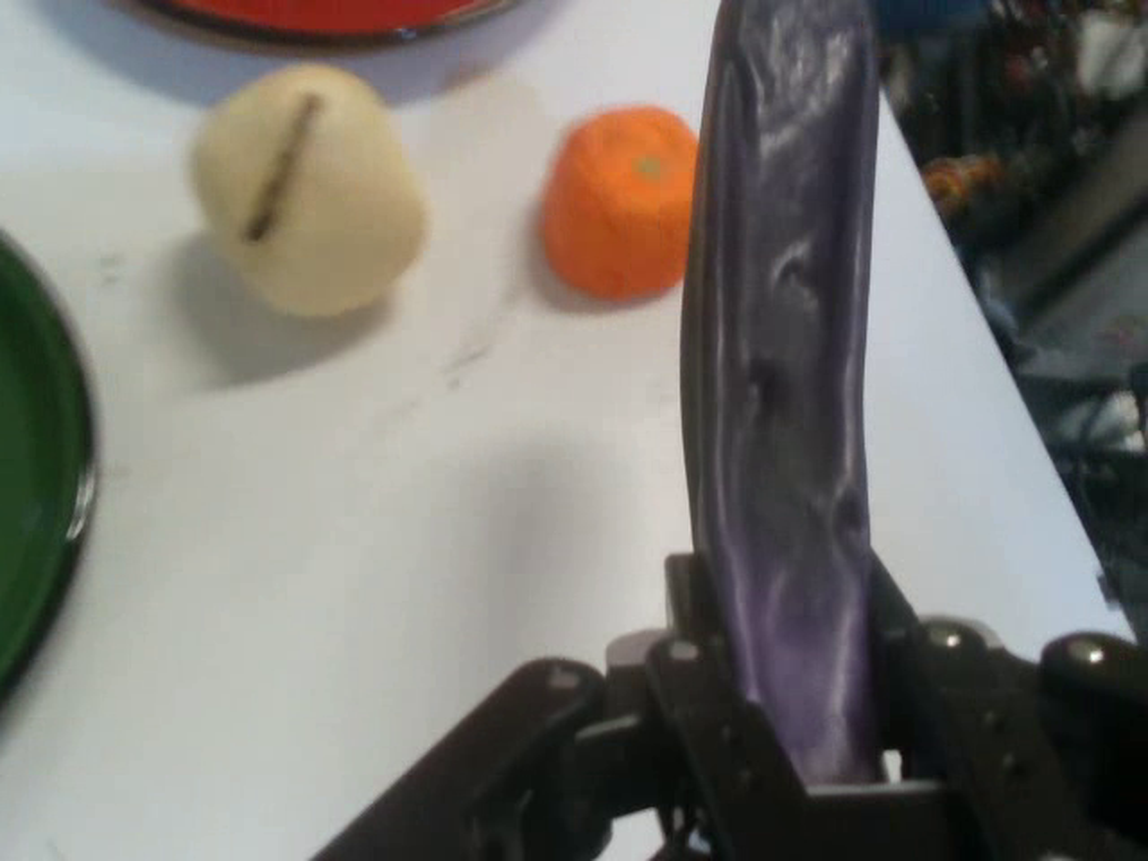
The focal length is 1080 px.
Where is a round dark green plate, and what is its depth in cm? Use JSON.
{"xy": [42, 487], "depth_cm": 33.3}
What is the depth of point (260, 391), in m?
0.37
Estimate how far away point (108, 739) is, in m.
0.33
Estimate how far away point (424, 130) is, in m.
0.42
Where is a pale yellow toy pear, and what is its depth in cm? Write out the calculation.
Pixel: (309, 189)
Edge pixels: (259, 80), (358, 310)
Apparent span = sqrt((358 - 259)^2 + (310 - 80)^2) = 250 px
Physical span ≈ 7.9 cm
Depth = focal length * physical span / apparent span = 1080 * 7.9 / 250 = 34.1 cm
